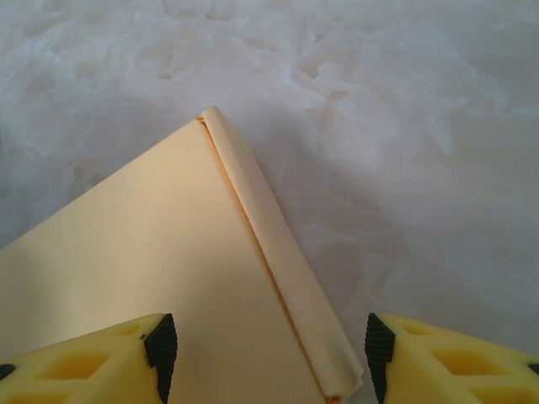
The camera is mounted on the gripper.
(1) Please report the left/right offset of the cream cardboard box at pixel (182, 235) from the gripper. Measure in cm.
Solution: 2.9 centimetres to the left, more or less.
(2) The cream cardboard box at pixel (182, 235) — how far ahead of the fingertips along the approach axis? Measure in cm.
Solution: 2.5 centimetres in the pointing direction.
